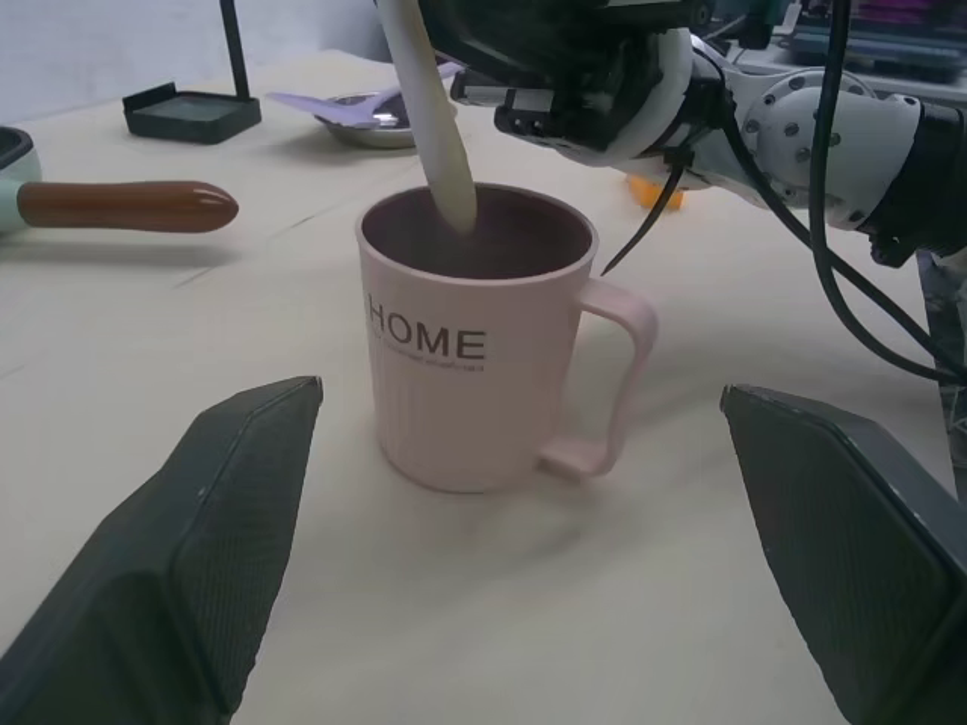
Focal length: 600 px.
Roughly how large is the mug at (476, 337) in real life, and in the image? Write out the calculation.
Physical size ≈ 10.0 cm
Endpoints: (368, 348), (656, 319)
Size in the image = √((656 − 368)² + (348 − 319)²) = 289 px
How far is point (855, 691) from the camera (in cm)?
6.7
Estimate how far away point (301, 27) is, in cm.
83.6
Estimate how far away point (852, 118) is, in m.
0.255
